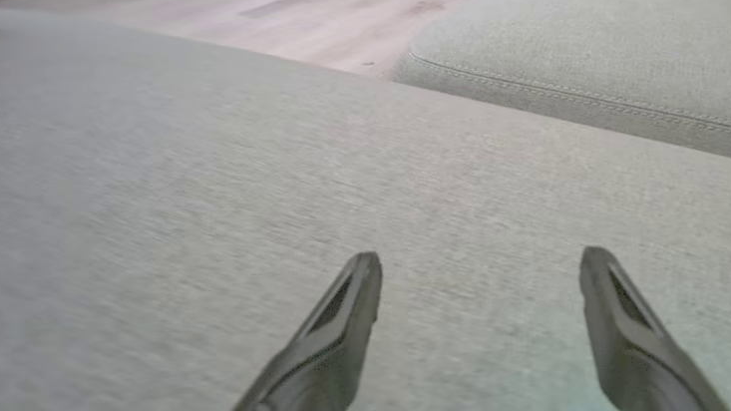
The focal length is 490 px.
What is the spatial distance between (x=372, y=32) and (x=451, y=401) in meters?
1.64

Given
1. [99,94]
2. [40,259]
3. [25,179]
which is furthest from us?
[99,94]

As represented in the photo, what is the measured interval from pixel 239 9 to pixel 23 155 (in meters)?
1.75

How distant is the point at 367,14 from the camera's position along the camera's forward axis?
1801 millimetres

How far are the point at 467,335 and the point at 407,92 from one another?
19.0 centimetres

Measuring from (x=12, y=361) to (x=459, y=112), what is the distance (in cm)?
20.6

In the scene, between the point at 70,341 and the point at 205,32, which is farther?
the point at 205,32

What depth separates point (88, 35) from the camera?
35.0 centimetres

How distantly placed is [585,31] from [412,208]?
368 mm

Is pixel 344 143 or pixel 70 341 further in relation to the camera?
pixel 344 143

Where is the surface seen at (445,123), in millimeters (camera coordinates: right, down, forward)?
(39, -41, 244)

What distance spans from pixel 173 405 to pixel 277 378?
0.156 feet

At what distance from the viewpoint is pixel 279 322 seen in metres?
0.13

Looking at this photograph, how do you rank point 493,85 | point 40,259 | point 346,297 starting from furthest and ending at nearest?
point 493,85, point 40,259, point 346,297

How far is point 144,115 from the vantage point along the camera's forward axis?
0.24 m

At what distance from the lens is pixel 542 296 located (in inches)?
5.17

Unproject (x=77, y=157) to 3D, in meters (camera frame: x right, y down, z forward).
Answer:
(-0.105, -0.018, 0.208)

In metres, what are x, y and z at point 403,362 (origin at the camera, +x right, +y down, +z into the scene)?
(0.009, 0.038, 0.117)

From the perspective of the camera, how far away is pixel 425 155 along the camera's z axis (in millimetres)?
205

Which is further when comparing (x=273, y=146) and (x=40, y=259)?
(x=273, y=146)

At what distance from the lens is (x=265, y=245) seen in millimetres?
157

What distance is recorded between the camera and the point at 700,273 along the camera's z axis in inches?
5.35

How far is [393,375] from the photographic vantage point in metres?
0.12
